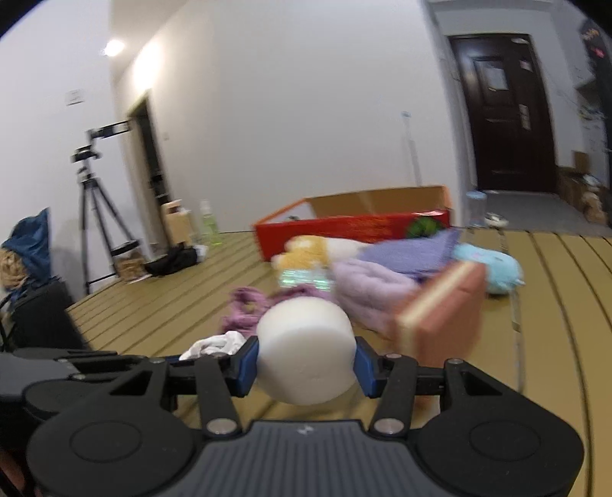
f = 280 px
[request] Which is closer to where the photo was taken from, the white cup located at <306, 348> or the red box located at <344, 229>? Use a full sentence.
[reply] Between the white cup located at <306, 348> and the red box located at <344, 229>, the lens is nearest to the white cup.
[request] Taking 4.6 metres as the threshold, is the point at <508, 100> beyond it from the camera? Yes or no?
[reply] no
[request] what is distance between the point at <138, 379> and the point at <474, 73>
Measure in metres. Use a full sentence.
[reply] Measured point to point, the point at <138, 379> and the point at <474, 73> are 4.009 metres apart.
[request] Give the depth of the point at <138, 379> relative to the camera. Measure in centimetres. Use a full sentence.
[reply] Measured from the camera, the point at <138, 379> is 7.5 centimetres away.
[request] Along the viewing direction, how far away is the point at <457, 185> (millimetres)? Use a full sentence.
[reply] The camera is separated from the point at <457, 185> by 1346 millimetres.
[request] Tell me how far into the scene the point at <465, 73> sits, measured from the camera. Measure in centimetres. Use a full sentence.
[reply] The distance between the lens and the point at <465, 73> is 243.6 centimetres.
